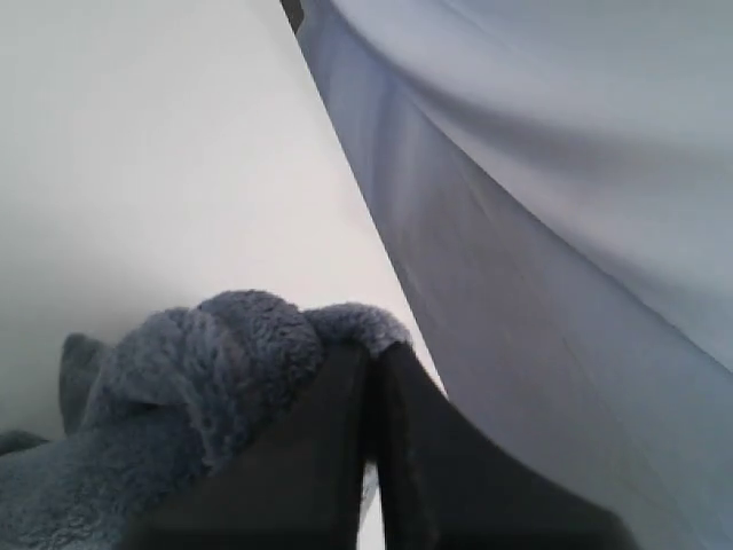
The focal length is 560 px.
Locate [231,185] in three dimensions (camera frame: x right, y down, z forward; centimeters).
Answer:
(-13.6, -6.8, 57.5)

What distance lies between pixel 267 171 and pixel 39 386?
11.82 inches

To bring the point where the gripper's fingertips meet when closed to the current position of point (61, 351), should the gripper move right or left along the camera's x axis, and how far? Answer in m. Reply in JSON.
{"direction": "left", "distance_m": 0.227}

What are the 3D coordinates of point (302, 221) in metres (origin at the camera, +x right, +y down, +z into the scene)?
(-0.067, -0.032, 0.597)

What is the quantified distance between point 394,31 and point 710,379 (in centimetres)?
79.4

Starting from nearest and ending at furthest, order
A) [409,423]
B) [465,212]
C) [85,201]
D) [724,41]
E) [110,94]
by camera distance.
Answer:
[409,423] → [85,201] → [110,94] → [724,41] → [465,212]

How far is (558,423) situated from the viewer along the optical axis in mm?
982

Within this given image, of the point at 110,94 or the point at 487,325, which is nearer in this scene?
the point at 110,94

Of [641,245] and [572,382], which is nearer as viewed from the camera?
[641,245]

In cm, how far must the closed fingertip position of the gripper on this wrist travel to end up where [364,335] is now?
1.6

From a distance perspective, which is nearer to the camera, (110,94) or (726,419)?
(110,94)

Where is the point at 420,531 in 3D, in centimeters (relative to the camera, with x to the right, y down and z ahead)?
(0.5, 2.5, 5.1)

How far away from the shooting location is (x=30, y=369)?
407mm

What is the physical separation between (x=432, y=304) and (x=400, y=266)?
0.116 m

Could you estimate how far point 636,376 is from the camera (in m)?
0.859

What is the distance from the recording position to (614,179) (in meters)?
0.818

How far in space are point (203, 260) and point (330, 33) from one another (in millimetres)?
933

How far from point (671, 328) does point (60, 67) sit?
0.818m

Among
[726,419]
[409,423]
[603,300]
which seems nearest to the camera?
[409,423]

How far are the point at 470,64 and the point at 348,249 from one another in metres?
0.523

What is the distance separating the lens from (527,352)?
1010 mm

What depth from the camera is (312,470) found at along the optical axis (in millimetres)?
67

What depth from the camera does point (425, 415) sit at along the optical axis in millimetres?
84

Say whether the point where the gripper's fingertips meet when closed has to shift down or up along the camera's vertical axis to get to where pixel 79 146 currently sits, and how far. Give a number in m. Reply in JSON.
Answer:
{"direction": "up", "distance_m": 0.129}

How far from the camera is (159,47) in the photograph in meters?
0.616

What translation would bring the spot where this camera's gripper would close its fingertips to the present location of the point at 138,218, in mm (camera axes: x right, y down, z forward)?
(-204, -64, 385)

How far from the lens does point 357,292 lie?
23.13 inches
